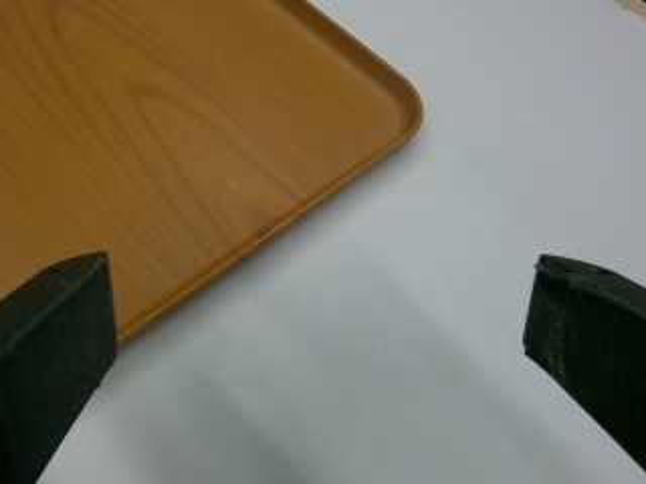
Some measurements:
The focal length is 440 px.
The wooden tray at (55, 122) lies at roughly 7.9 inches from the camera.
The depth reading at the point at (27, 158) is 7.4 inches.
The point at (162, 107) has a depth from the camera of 8.6 inches.
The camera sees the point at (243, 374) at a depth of 6.6 inches.
